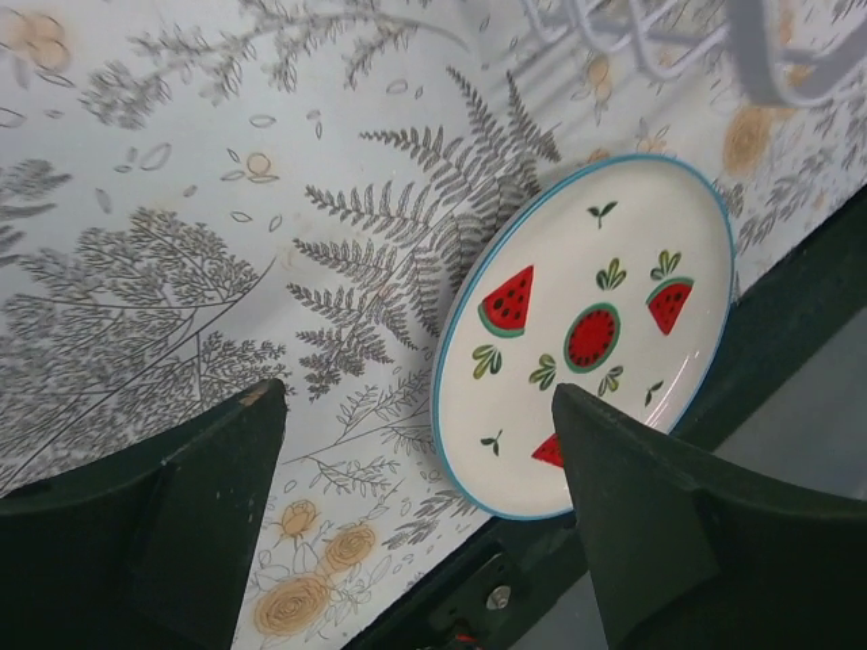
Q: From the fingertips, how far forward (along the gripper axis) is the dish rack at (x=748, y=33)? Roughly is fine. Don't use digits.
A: twenty-one centimetres
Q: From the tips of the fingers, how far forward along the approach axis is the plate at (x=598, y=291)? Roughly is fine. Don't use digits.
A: eleven centimetres
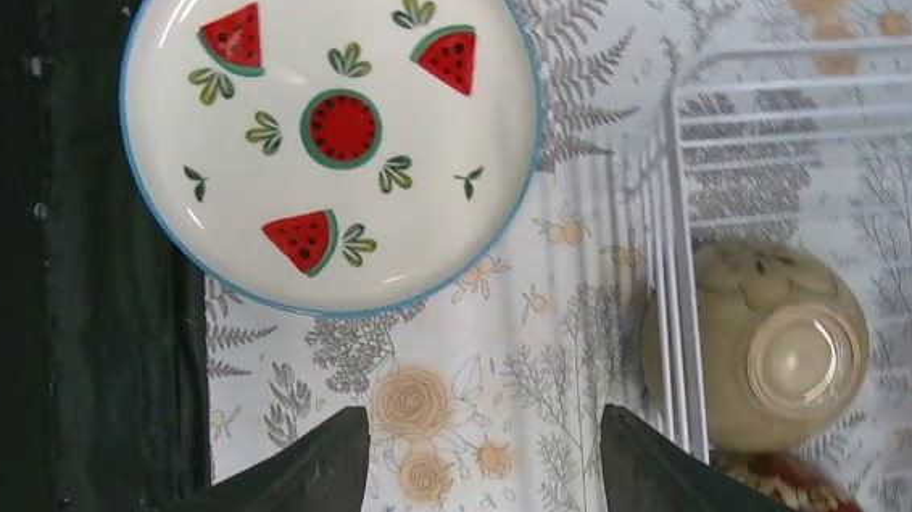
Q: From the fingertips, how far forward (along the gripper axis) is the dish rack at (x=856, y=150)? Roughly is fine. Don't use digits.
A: twenty-three centimetres
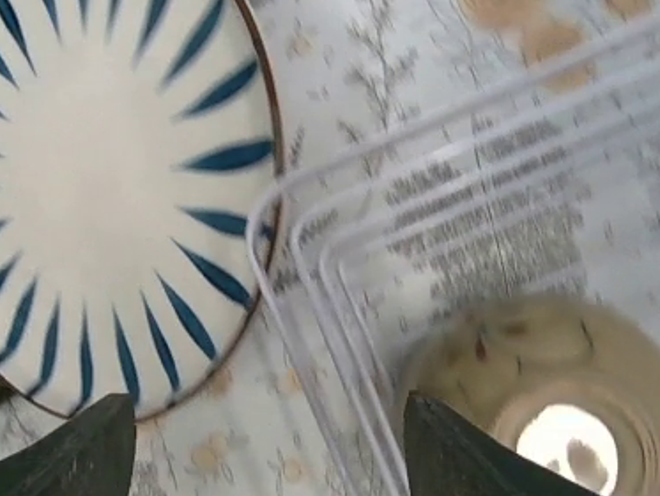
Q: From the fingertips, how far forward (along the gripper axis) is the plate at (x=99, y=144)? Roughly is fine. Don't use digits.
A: fourteen centimetres
